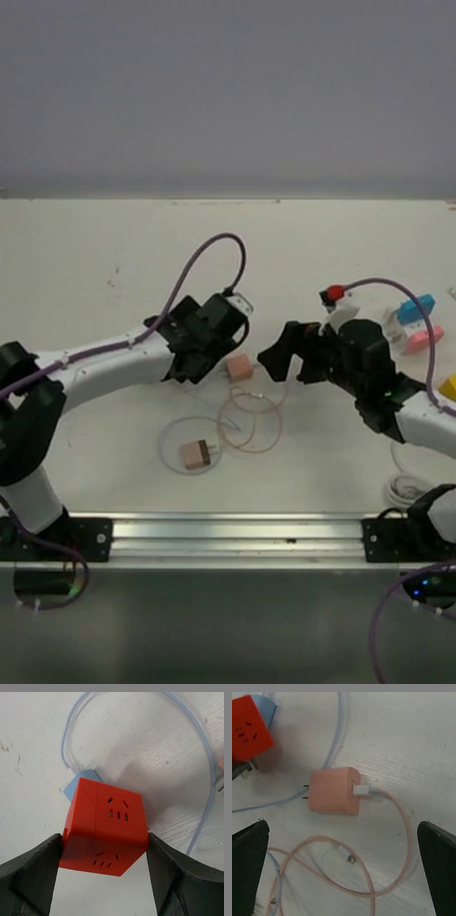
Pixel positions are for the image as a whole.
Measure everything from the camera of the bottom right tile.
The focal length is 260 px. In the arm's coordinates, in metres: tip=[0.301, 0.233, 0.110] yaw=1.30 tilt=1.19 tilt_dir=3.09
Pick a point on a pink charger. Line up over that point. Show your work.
Pink charger: at (334, 791)
Spot straight below the gripper: (397, 841)
Gap right in the image ≈ -0.047 m
Gap up in the image ≈ 0.045 m
Image right, in the arm's axes = (cos(yaw), sin(yaw)) = (cos(1.30), sin(1.30)) = (0.267, 0.964)
Image up, in the arm's axes = (-sin(yaw), cos(yaw)) = (-0.964, 0.267)
Move = gap right · image right + gap up · image up = -0.047 · (0.267, 0.964) + 0.045 · (-0.964, 0.267) = (-0.056, -0.033) m
New position = tip + move = (0.301, 0.233) + (-0.056, -0.033) = (0.245, 0.200) m
Distance to move = √((-0.056)² + (-0.033)²) = 0.065 m
Already lined up (within 0.02 m)? 0.065 ≥ 0.02, so no
